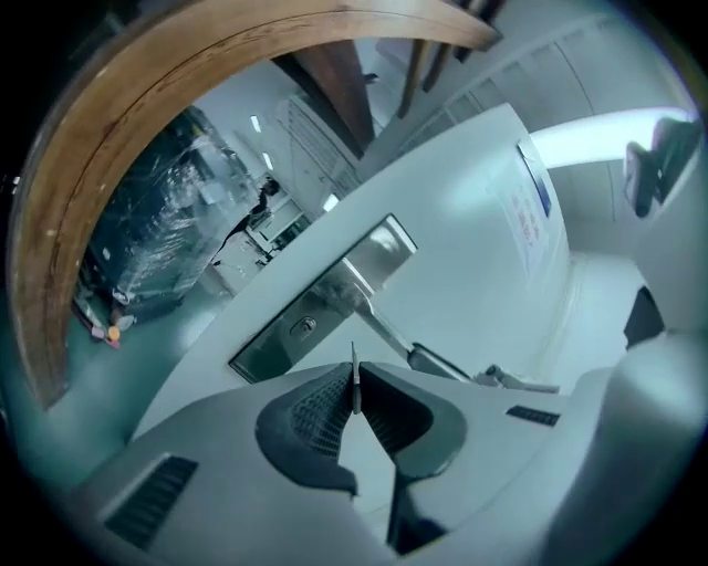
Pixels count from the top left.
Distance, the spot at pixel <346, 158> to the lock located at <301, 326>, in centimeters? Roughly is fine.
240 centimeters
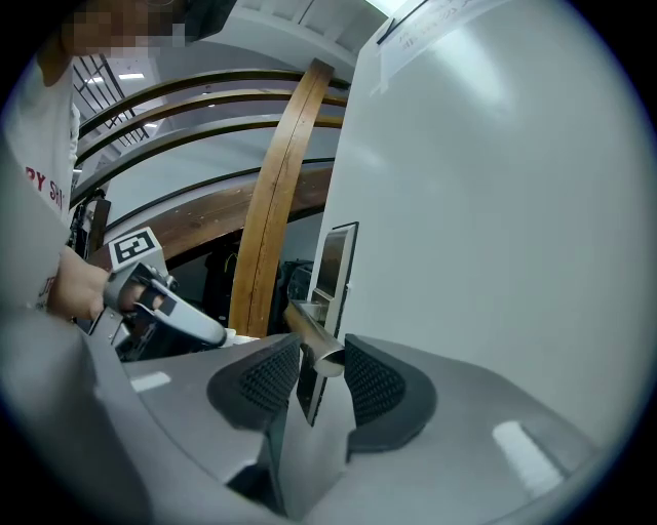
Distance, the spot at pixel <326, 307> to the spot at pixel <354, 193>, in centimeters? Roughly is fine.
18 centimeters
